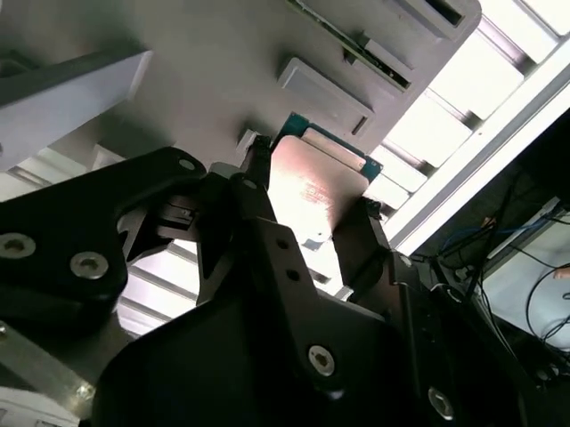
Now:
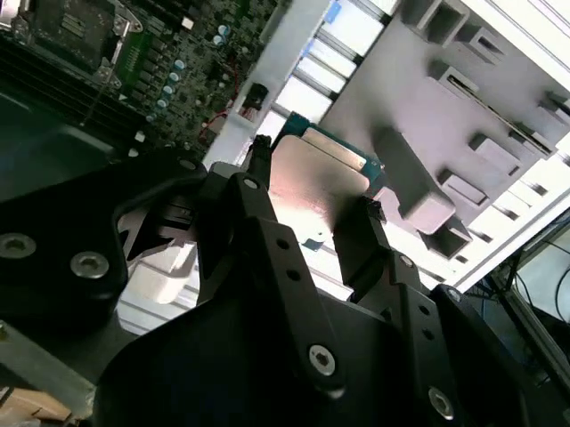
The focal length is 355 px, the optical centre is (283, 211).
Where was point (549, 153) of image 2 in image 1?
[407, 87]
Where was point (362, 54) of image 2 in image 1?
out of view
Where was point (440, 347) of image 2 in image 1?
on the gripper
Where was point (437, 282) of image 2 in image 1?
hidden
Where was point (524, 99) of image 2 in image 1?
out of view
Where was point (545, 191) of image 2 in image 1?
[433, 169]
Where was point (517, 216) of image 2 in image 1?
[393, 210]
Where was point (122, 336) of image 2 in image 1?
on the gripper
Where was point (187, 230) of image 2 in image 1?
on the gripper
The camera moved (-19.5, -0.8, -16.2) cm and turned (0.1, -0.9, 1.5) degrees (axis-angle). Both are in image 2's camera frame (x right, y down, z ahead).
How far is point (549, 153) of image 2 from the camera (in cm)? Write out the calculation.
Same point in image 1: (407, 87)
Lens distortion: small
With the camera's turn undone = (407, 87) rotated by (-0.1, 0.9, -1.5) degrees = (410, 84)
Disparity in x = 410 - 549 = -139 px
Pixels from centre = 410 - 283 = 127 px
Depth = (focal length × move right - pixels from centre × move ahead) / disparity = (355 × (-19.5) - 127 × (-16.2)) / (-139) = (-6922.5 - (-2057.4)) / (-139) = -4865.1 / (-139) = 35.0 cm
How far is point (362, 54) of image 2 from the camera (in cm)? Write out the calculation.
Same point in image 1: out of view, so can't triangulate
Estimated depth ≈ 32.6 cm
